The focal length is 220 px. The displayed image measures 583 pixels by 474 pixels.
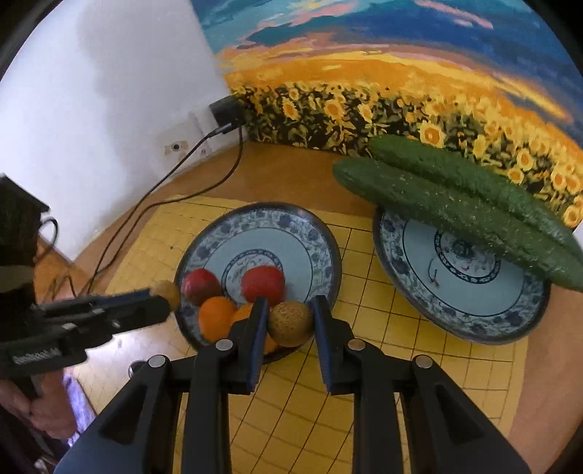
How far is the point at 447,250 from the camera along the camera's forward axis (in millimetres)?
147

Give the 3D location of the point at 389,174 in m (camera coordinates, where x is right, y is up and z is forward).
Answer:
(0.072, 0.052, 0.150)

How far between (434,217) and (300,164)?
18.7 cm

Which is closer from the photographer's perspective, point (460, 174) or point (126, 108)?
point (460, 174)

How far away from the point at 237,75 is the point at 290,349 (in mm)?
323

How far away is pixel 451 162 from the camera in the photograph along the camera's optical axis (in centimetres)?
14.7

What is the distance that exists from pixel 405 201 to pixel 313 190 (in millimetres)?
116

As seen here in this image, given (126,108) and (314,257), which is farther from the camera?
(126,108)

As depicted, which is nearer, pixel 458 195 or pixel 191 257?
pixel 458 195

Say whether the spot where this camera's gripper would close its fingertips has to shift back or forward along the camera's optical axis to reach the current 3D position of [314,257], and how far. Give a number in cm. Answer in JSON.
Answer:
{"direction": "forward", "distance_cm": 4.5}

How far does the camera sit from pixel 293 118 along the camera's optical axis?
259mm

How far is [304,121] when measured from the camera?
0.253 metres

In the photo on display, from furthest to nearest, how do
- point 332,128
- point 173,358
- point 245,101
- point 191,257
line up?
point 245,101
point 332,128
point 191,257
point 173,358

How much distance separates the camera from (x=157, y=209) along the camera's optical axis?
11.71 inches

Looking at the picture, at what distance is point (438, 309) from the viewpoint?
0.110 meters

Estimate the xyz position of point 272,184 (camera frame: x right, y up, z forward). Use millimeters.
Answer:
(-25, 72, 261)

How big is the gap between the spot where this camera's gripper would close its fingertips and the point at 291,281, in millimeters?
43

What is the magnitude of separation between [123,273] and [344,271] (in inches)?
10.98

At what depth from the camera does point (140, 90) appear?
0.212 metres

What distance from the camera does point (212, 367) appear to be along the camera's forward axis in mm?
62

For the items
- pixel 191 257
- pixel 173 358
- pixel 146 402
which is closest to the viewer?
pixel 146 402

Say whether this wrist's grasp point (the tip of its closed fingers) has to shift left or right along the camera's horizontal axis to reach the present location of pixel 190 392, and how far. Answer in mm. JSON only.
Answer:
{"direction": "left", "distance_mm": 31}

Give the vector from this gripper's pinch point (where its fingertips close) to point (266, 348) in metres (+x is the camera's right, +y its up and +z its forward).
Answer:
(-0.018, -0.029, 0.000)

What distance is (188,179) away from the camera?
0.323m

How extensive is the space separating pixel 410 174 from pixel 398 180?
0.042ft

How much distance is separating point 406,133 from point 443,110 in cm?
5.2

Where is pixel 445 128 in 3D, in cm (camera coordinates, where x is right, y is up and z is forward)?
(14.3, 10.9, 15.3)
